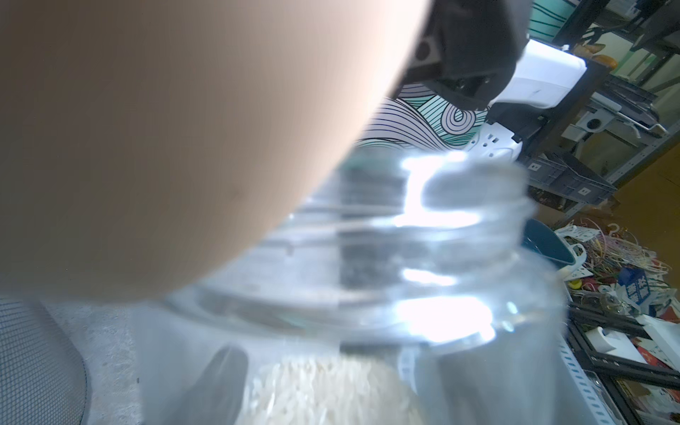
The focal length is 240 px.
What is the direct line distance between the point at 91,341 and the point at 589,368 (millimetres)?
838 millimetres
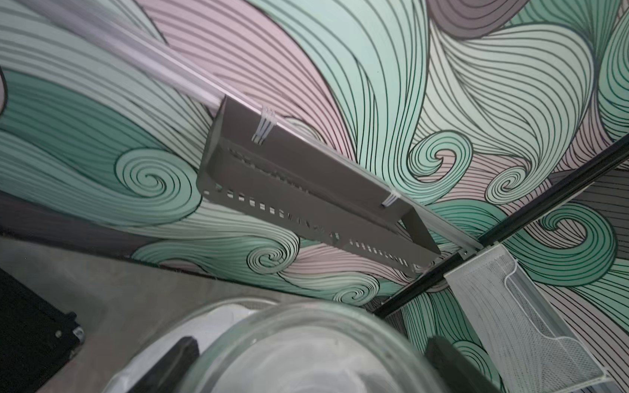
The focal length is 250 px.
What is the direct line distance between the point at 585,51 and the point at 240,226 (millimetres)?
662 millimetres
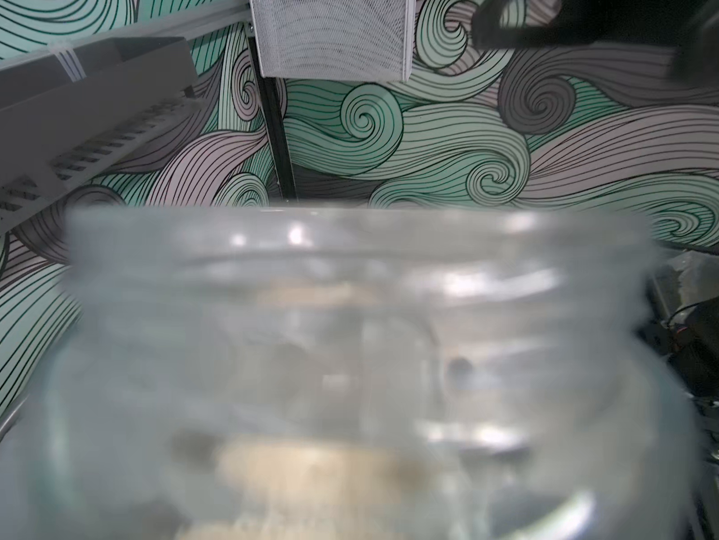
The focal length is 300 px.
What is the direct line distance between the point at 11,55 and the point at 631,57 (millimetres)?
804 millimetres
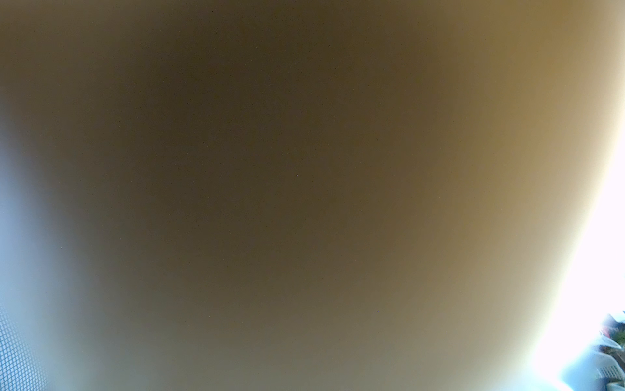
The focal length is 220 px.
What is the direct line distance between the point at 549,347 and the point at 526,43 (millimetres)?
60 millimetres
